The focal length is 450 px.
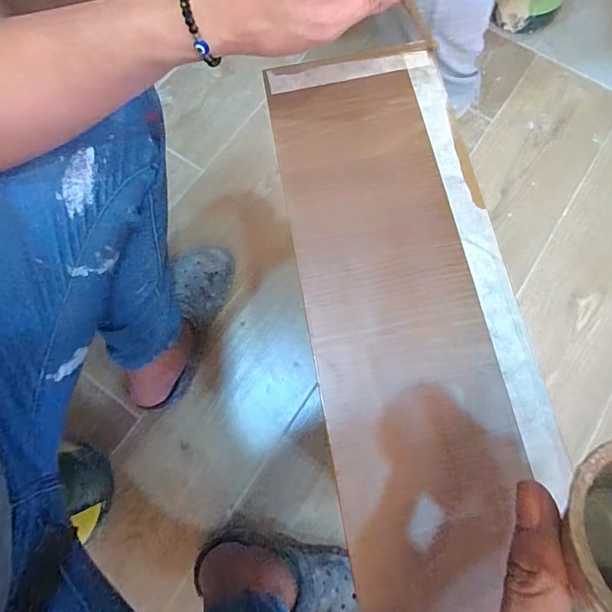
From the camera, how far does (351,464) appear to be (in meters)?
0.305

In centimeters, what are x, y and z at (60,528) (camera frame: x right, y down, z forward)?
(-20.5, 18.2, 43.9)

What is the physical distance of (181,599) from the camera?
0.741 meters

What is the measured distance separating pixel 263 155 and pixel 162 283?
40.5 centimetres

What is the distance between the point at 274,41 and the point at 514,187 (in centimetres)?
68.6

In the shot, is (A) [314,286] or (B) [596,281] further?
(B) [596,281]

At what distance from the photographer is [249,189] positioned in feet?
2.794

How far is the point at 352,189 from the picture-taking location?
341mm

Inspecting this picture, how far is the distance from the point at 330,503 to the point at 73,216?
552 millimetres

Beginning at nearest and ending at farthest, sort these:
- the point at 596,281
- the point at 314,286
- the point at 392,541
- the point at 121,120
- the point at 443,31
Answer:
1. the point at 392,541
2. the point at 314,286
3. the point at 121,120
4. the point at 443,31
5. the point at 596,281

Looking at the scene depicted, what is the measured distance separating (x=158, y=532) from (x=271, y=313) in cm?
36.3

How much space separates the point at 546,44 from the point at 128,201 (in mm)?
907

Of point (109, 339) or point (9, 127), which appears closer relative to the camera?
point (9, 127)

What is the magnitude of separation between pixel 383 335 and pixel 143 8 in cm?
26.3

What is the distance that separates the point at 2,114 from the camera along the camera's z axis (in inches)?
12.30

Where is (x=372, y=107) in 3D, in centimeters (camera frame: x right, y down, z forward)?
(5.5, -16.5, 35.0)

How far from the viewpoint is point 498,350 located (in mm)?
305

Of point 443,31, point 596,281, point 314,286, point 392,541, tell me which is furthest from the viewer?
point 596,281

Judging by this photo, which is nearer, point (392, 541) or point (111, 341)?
point (392, 541)

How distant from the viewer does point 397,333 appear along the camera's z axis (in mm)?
315

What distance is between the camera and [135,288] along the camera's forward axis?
0.548m

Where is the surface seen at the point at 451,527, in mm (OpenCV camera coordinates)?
(90, 131, 289)

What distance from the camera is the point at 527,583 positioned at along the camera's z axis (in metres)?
0.165
